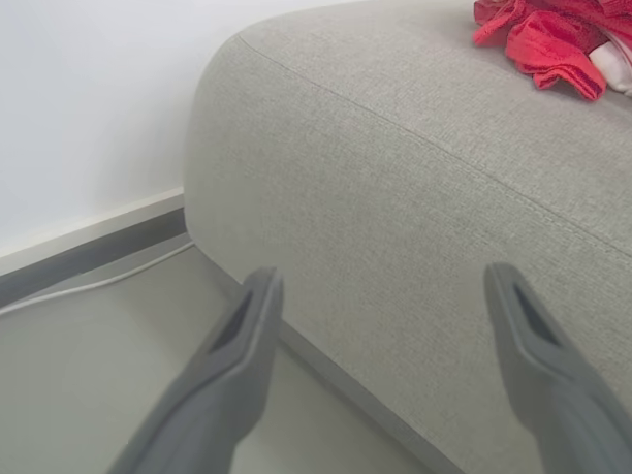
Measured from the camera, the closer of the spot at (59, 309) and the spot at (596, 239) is the spot at (596, 239).
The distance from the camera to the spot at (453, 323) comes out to 33.6 cm.
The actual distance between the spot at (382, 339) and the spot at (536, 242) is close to 14.9 cm.
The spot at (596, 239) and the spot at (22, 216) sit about 59.4 cm from each other.
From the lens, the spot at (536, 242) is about 29.3 cm away.
